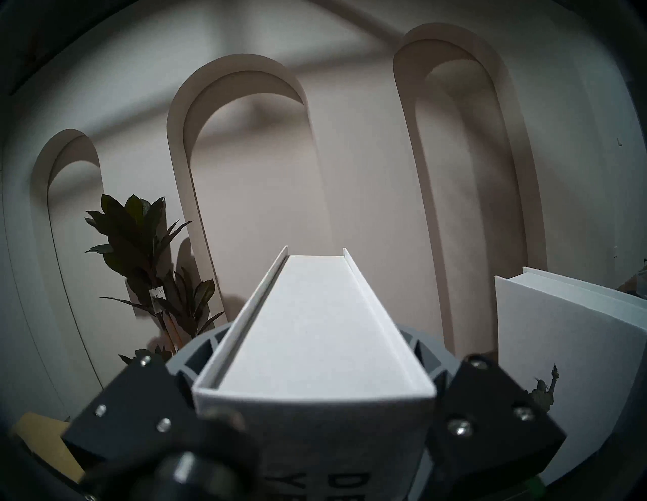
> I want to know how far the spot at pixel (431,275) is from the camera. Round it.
135 cm
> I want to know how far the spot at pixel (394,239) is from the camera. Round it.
132 cm
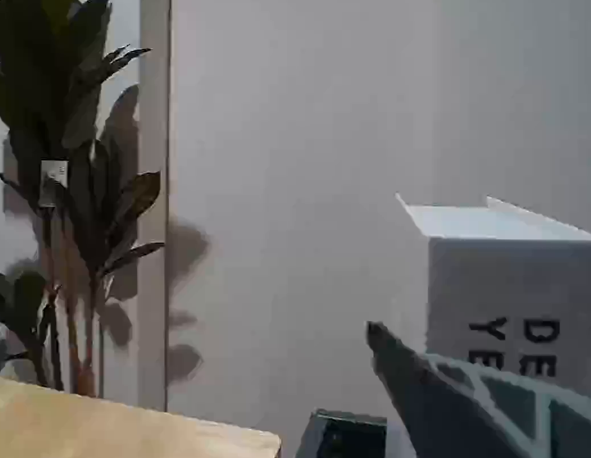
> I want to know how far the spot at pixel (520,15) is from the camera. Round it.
127 cm
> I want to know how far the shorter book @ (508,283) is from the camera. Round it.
16 cm
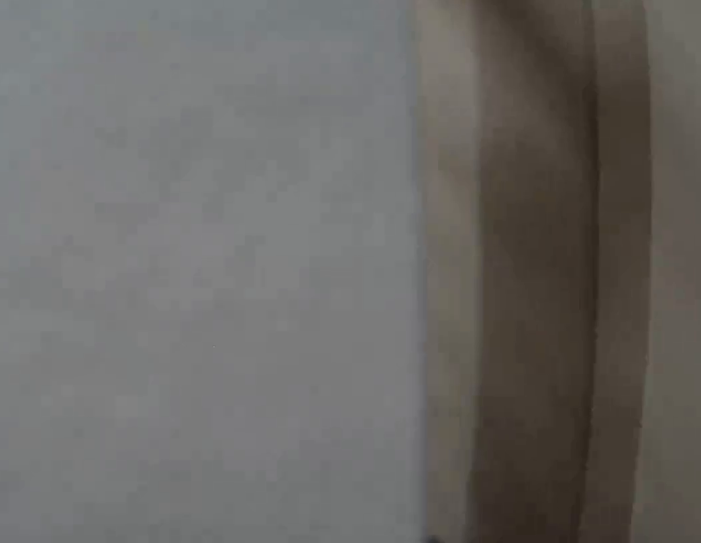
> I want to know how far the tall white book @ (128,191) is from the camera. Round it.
5 cm
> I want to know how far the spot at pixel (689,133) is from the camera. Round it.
160 cm
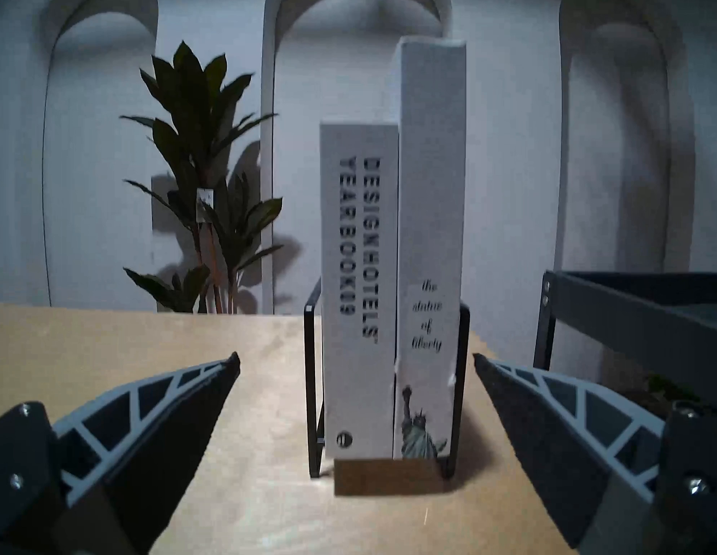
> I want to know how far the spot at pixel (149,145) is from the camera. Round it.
156 cm
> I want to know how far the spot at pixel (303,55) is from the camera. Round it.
153 cm
